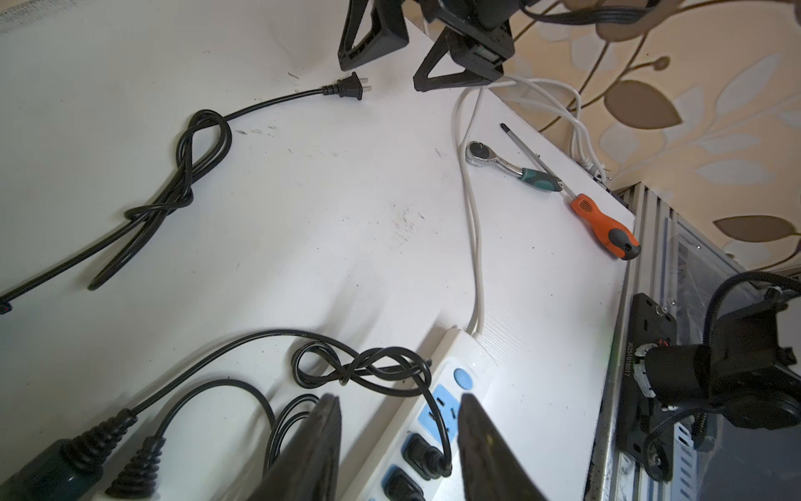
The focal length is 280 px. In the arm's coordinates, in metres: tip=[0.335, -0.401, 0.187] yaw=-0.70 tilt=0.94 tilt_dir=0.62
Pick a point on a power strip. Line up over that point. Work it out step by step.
Power strip: pixel (472, 352)
Going straight down, the gripper lands at: (337, 395)
Offset right in the picture: about 0.117 m
Offset up in the picture: about 0.033 m
Picture right, in the arm's axes = (cos(yaw), sin(yaw)) = (cos(-0.70), sin(-0.70)) = (0.765, -0.644)
Picture up, in the arm's axes = (-sin(yaw), cos(yaw)) = (0.644, 0.765)
Move = offset right * picture right + offset up * picture up = 0.117 * (0.765, -0.644) + 0.033 * (0.644, 0.765) = (0.111, -0.050) m
Goal = tip + move = (0.335, -0.401) + (0.111, -0.050) = (0.446, -0.451) m
Length of the move = sqrt(0.111^2 + (-0.050)^2) = 0.122 m
Lined up to begin with (within 0.02 m)? 0.122 >= 0.02, so no
